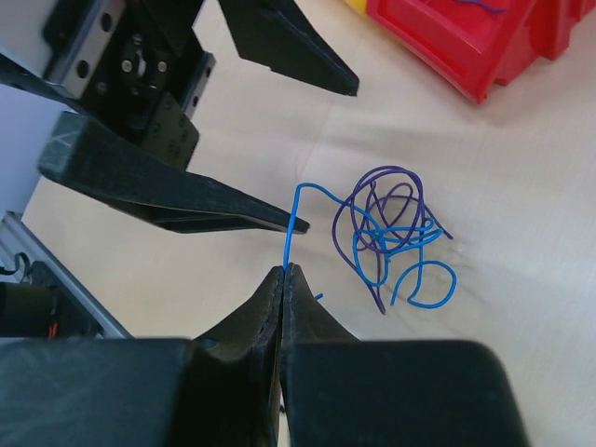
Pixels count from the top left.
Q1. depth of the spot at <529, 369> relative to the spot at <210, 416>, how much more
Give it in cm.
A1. 15.2 centimetres

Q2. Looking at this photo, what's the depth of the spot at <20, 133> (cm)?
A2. 60.6 centimetres

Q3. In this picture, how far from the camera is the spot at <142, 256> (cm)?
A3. 39.1 centimetres

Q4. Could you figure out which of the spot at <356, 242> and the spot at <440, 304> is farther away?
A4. the spot at <356, 242>

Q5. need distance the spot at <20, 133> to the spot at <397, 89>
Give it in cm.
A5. 63.4 centimetres

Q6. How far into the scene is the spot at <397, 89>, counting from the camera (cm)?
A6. 28.0 centimetres

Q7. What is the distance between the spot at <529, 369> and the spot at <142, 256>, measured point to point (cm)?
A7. 35.3 centimetres

